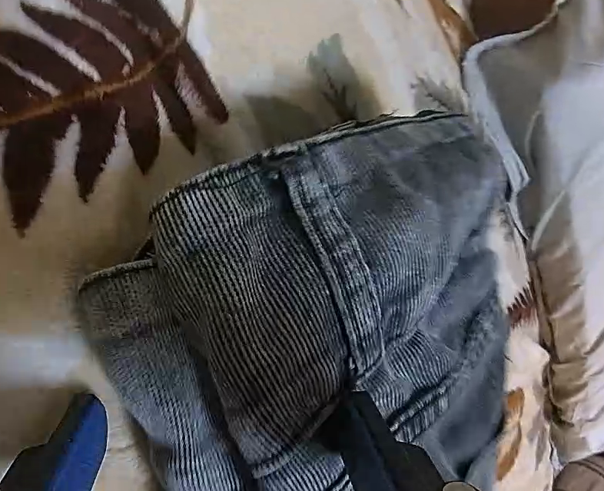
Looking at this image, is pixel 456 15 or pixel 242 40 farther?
pixel 456 15

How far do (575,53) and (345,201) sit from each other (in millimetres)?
298

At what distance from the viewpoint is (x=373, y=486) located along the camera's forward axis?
0.09 meters

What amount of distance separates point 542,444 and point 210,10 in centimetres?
51.2

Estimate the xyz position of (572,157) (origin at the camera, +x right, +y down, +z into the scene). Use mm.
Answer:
(195, -64, 294)

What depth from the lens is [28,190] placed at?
0.272 feet

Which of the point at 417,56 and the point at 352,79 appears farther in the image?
the point at 417,56

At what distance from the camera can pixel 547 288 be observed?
0.37 meters

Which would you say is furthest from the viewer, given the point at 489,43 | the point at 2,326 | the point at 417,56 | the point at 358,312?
the point at 489,43

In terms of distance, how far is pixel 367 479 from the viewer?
0.09m

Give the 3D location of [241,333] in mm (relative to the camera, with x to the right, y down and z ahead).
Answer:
(-12, 18, 96)

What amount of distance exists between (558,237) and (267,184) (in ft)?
1.03

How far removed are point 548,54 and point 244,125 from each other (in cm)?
28.4

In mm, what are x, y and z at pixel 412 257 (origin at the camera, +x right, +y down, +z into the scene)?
(28, 3, 118)

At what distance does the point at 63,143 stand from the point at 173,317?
0.04m

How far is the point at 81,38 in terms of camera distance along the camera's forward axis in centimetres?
9.2

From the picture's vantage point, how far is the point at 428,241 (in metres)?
0.12

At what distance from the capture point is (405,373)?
0.401 feet

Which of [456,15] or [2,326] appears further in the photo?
[456,15]

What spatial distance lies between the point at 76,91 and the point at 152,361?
0.203ft

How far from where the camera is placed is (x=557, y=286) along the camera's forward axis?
1.191ft

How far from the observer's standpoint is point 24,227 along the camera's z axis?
0.08 meters

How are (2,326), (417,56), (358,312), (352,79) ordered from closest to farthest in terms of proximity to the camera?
(2,326), (358,312), (352,79), (417,56)
